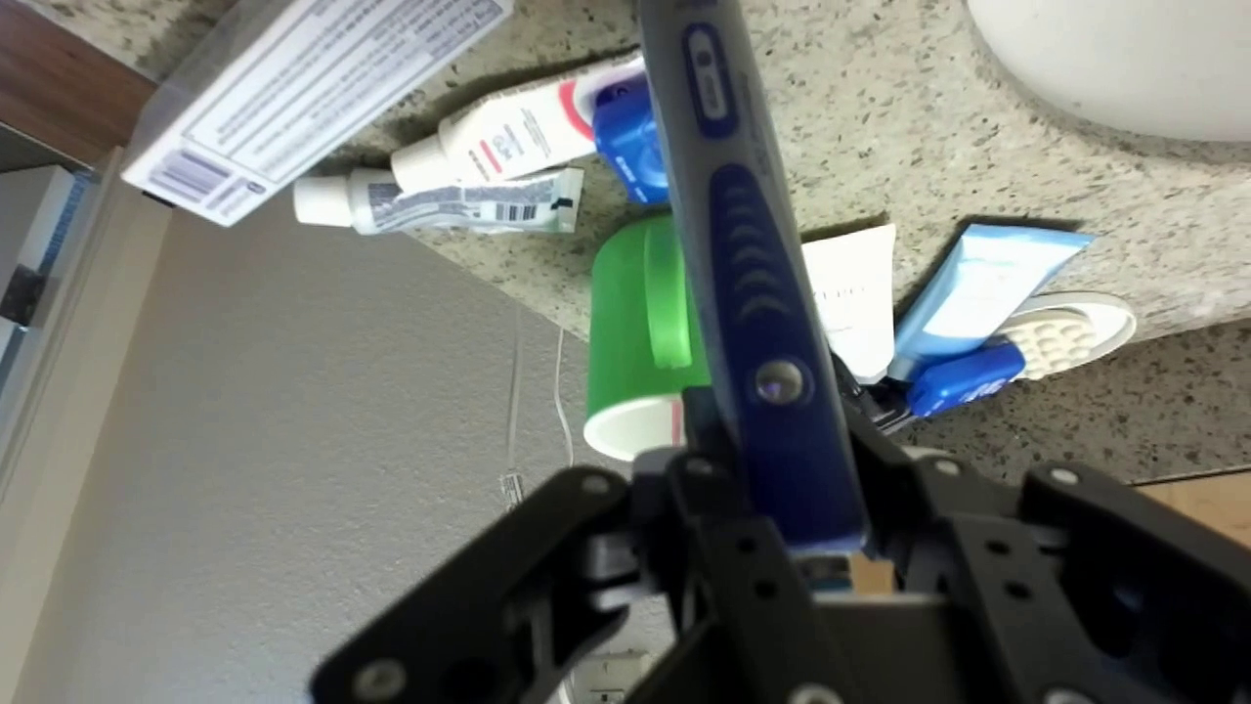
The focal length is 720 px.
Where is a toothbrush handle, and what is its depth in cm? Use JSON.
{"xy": [779, 407], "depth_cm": 13.5}
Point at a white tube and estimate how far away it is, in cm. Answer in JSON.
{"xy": [519, 133], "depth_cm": 22.6}
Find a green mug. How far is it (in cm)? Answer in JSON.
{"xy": [649, 363], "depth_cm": 24.2}
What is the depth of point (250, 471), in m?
0.986
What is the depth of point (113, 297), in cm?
140.6
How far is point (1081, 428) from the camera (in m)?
0.397
